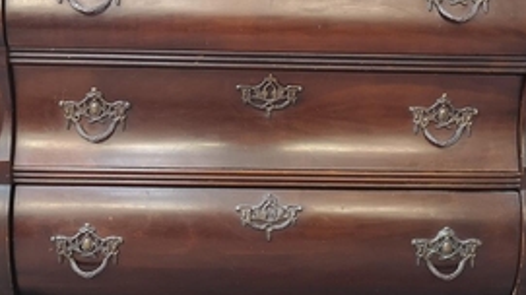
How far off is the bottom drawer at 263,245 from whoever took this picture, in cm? The depth is 135.6 cm.
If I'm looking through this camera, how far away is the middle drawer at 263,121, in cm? Approximately 136.0 cm.
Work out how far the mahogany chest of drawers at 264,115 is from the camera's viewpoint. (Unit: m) It's 1.359 m away.
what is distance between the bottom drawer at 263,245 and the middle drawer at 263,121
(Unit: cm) I get 18.6 cm.
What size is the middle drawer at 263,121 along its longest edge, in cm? It's about 74.8 cm long.
